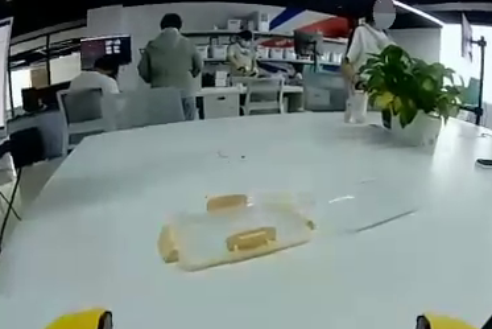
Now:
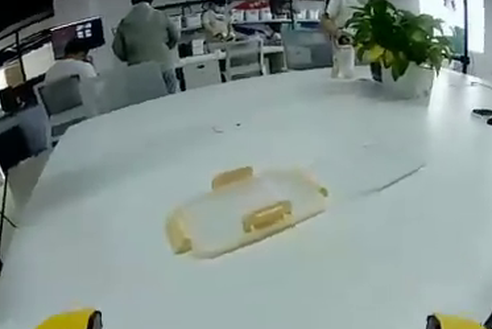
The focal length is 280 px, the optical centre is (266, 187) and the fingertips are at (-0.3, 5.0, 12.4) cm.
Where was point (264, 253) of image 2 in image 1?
[247, 272]
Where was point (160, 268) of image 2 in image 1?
[148, 275]
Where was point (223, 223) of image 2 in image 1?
[210, 242]
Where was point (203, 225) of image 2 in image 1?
[192, 239]
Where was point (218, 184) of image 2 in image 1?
[213, 206]
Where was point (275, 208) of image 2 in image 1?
[257, 232]
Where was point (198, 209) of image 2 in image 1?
[190, 226]
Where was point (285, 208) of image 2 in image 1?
[269, 234]
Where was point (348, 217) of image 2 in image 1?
[331, 250]
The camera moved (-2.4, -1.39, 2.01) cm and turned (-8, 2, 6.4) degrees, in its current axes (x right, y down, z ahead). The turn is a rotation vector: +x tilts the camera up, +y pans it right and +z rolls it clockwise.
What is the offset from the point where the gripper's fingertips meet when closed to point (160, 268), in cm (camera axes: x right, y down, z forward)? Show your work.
Same point in image 1: (148, 275)
Lens distortion: too large to triangulate
Depth ≈ 27.1 cm
Right of the camera ≈ -11.1 cm
Down from the camera ≈ 8.6 cm
From the fingertips = (right, down, depth) − fingertips = (-11.1, 8.6, 27.1) − (-0.3, 5.0, 12.4) = (-10.8, 3.6, 14.7) cm
Would the fingertips close on that exact spot? no
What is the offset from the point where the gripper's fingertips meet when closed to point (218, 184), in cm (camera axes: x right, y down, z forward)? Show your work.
Same point in image 1: (213, 206)
Lens distortion: small
Without the rotation = (213, 206) rotated by (8, -2, -6.4) degrees = (203, 173)
Disparity in x = 203 − 218 = -15 px
Pixels from centre = 203 − 266 = -63 px
Depth = (focal length × move right − pixels from centre × move ahead) ÷ disparity = (280 × (-2.4) − (-63) × 2.01) ÷ (-15) = (-672 − (-126.63)) ÷ (-15) = -545.37 ÷ (-15) = 36.4 cm
Right of the camera = (x − centre x) × depth ÷ focal length = (218 − 266) × 36.4 ÷ 280 = -6.2 cm
Down from the camera = (y − centre y) × depth ÷ focal length = (184 − 187) × 36.4 ÷ 280 = -0.4 cm
From the fingertips = (right, down, depth) − fingertips = (-6.2, -0.4, 36.4) − (-0.3, 5.0, 12.4) = (-5.9, -5.4, 24.0) cm
Would the fingertips close on that exact spot? no
